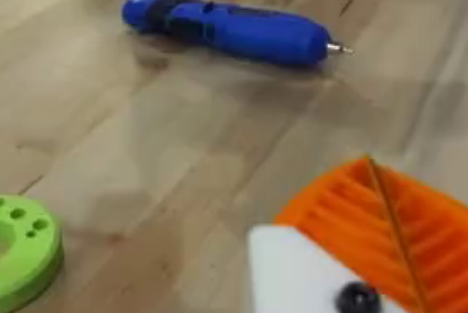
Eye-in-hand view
Operator: Roughly how long would you say the screwdriver at pixel (272, 36) is?
Robot: about 0.226 meters
Operator: I'd like to know the width of the screwdriver at pixel (272, 36).
Robot: about 0.045 meters
Operator: How far does the screwdriver at pixel (272, 36) lie from the point of view of this shot?
Robot: about 0.548 meters
